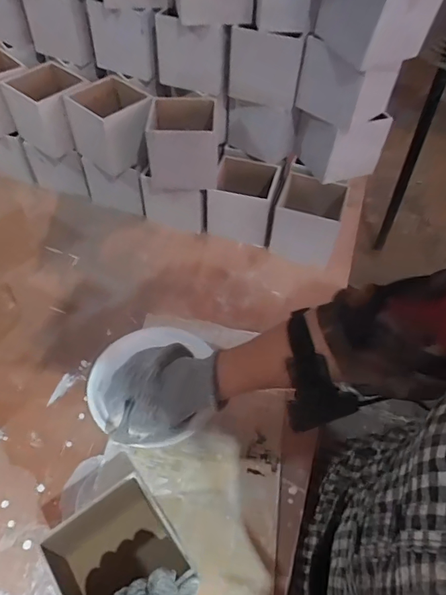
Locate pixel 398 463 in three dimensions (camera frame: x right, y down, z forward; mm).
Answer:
(132, 124, 328)

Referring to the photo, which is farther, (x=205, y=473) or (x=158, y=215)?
(x=158, y=215)

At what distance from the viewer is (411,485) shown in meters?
0.286

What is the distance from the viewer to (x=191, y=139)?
0.690 metres

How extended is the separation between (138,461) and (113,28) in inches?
27.60

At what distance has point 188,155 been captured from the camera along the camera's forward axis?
71.6 cm

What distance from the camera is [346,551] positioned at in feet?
1.259

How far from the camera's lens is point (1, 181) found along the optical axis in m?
0.916

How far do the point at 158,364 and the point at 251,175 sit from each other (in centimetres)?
49.4

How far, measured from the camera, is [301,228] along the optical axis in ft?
2.445

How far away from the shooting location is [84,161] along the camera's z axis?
0.818 metres

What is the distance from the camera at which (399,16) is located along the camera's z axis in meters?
0.553

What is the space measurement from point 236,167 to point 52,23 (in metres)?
0.421

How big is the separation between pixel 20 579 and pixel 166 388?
294 millimetres

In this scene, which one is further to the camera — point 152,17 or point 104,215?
point 104,215

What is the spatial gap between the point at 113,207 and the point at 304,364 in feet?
1.990

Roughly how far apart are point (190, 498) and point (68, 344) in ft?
1.017

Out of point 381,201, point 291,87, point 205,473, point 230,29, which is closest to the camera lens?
point 205,473

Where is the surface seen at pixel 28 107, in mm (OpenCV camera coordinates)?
(-332, -325, 746)

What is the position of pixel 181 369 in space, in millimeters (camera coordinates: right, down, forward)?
(-41, 72, 439)

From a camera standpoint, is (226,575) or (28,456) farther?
(28,456)

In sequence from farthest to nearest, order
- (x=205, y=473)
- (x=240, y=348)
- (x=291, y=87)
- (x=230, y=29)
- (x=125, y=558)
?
(x=291, y=87) > (x=230, y=29) > (x=205, y=473) > (x=125, y=558) > (x=240, y=348)

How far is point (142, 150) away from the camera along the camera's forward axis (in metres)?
0.737
